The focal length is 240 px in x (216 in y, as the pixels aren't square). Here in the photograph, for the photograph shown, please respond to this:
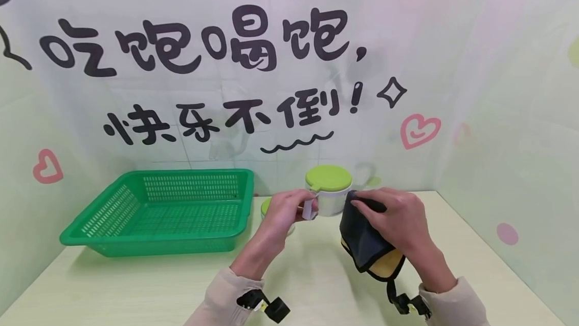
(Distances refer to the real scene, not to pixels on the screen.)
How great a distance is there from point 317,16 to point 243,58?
177 millimetres

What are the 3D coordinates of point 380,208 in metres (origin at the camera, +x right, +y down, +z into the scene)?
(0.147, 0.081, 0.387)

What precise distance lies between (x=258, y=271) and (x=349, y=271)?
26.2 centimetres

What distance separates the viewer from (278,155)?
2.242 feet

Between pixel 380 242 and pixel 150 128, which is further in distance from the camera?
pixel 150 128

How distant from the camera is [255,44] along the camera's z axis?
516 mm

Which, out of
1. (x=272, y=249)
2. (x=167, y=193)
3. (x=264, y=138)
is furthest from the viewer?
(x=167, y=193)

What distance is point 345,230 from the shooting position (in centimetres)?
47.9

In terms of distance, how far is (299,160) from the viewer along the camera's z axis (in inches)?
27.69

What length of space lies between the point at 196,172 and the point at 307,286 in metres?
0.44

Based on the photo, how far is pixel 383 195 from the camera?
36.9 cm

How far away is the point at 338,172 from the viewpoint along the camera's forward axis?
0.45m

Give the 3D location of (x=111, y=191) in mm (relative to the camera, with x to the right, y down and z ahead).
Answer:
(-432, 78, 620)

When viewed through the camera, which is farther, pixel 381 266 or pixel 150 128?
pixel 150 128

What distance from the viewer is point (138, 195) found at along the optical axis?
0.70 m

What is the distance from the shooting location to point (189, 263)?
1.794ft

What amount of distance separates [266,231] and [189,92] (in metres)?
0.41

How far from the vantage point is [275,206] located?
0.38 metres

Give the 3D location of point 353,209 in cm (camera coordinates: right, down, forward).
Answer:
(11.6, 9.4, 43.8)

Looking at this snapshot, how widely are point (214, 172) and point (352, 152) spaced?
1.294 feet

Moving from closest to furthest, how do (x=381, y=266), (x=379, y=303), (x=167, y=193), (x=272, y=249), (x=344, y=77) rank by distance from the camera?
(x=272, y=249), (x=381, y=266), (x=379, y=303), (x=344, y=77), (x=167, y=193)

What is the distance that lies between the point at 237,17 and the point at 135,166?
48.4cm

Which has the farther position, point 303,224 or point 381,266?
point 303,224
